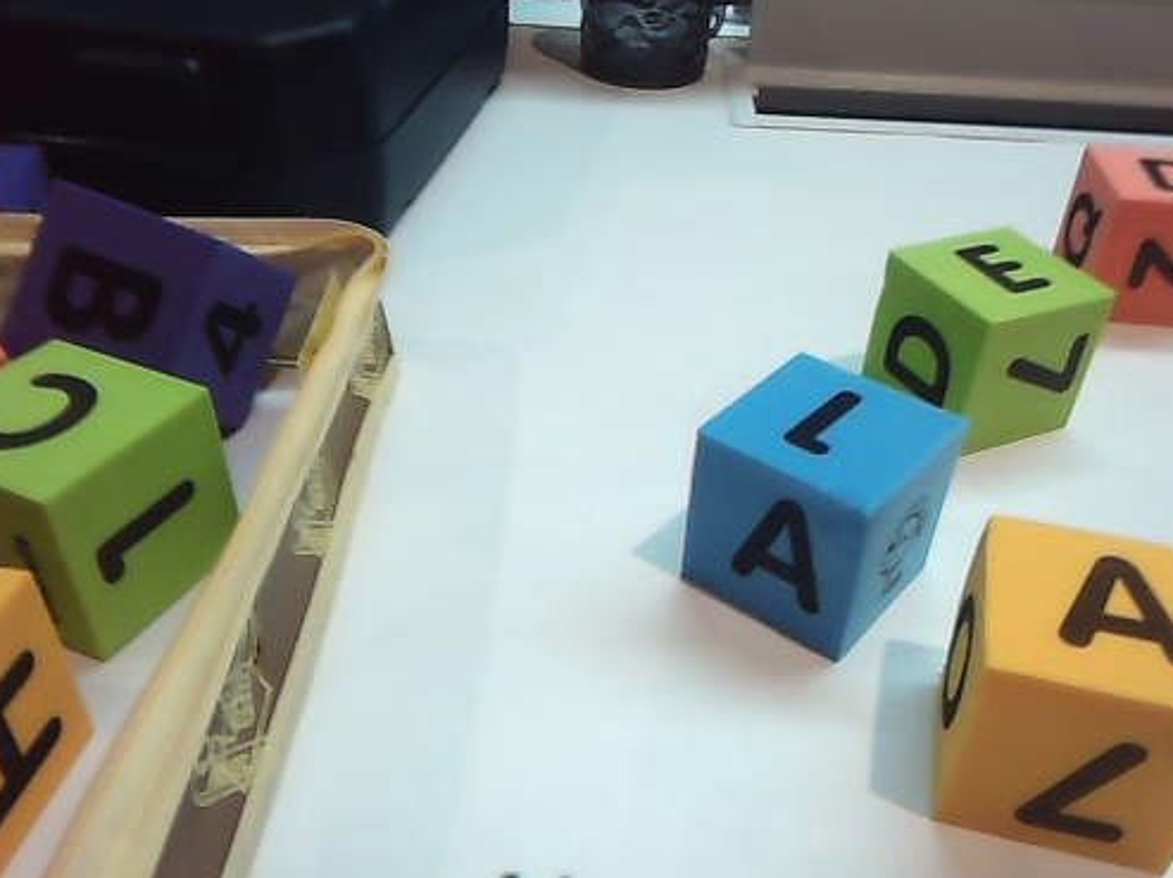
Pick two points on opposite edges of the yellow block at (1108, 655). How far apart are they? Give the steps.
True size ≈ 7.0 cm
Opposite edges: (1061, 850), (1137, 540)
Apparent size = √((1137 − 1061)² + (850 − 540)²) = 319 px
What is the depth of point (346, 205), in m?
0.42
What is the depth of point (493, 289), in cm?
42.3
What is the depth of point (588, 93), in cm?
60.3
